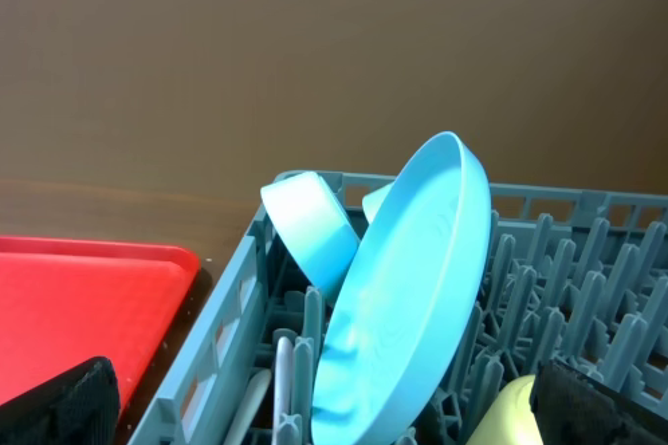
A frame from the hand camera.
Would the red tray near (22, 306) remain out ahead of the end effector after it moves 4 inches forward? Yes
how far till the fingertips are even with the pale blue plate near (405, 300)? 6.2 inches
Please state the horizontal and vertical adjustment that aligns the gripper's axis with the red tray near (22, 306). 11.2 inches left and 6.7 inches down
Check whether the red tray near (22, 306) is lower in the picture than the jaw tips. No
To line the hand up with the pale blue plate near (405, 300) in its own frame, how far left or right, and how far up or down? 1.9 inches right and 3.6 inches down
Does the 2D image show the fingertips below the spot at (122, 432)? No
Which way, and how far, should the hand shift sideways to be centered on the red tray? 11.2 inches left
